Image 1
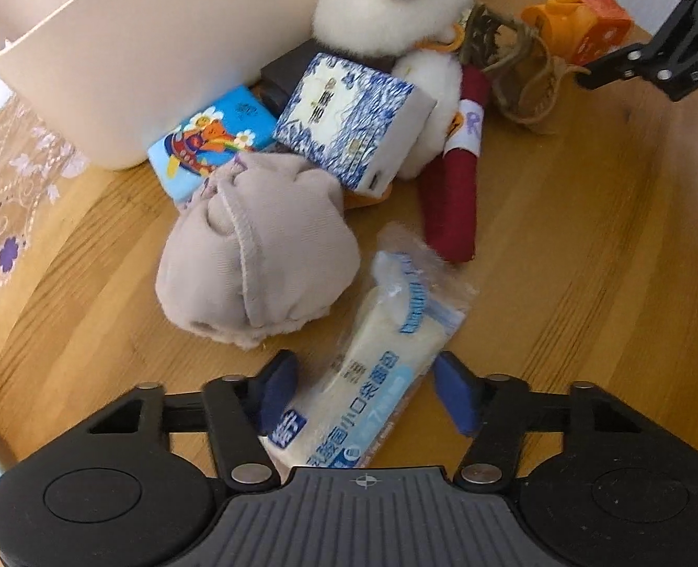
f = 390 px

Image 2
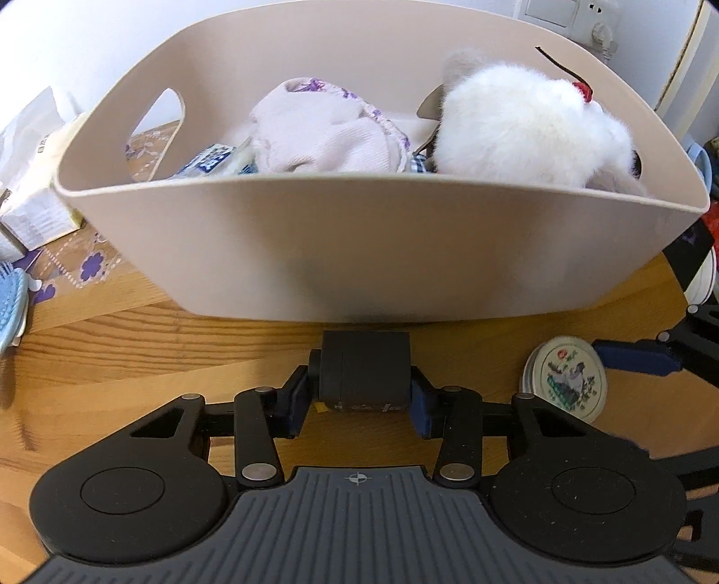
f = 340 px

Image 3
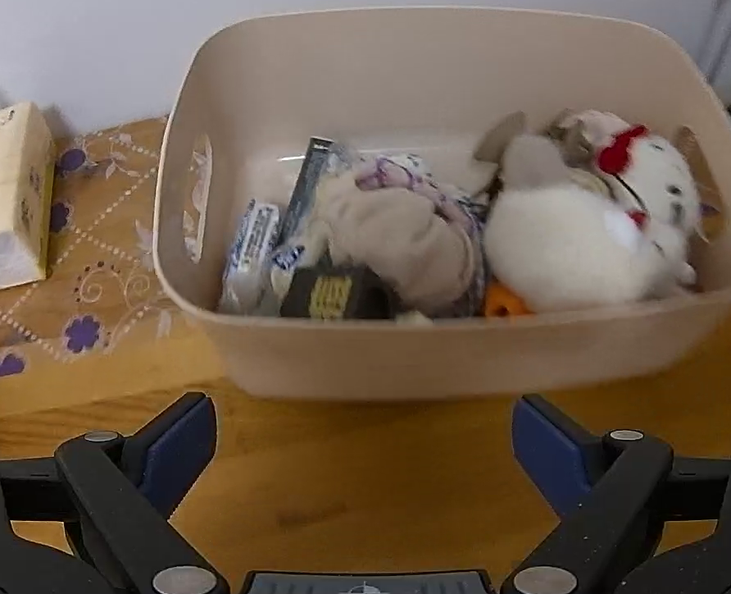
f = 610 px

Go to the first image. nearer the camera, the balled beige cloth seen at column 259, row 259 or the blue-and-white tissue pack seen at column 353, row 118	The balled beige cloth.
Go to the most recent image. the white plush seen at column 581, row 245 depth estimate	252 millimeters.
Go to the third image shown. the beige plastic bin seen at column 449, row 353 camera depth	253 millimeters.
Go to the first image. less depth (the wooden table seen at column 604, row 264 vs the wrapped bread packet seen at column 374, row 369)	The wrapped bread packet.
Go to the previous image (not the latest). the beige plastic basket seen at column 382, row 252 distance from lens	101 millimeters.
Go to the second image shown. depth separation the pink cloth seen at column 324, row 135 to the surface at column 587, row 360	30 millimeters.
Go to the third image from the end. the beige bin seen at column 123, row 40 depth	116 millimeters.
